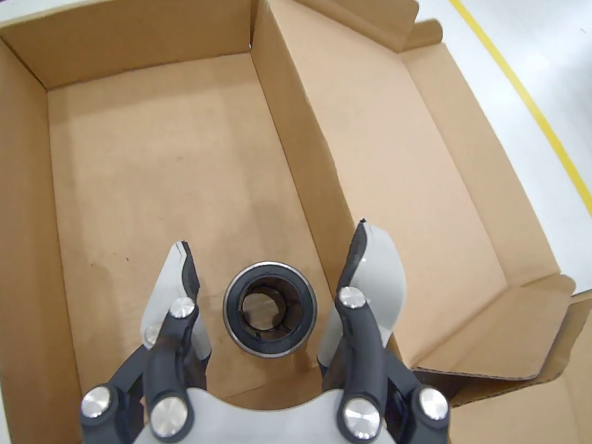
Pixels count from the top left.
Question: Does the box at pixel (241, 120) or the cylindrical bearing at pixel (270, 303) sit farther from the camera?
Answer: The box.

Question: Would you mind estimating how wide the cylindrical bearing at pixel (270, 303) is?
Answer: About 5.0 cm.

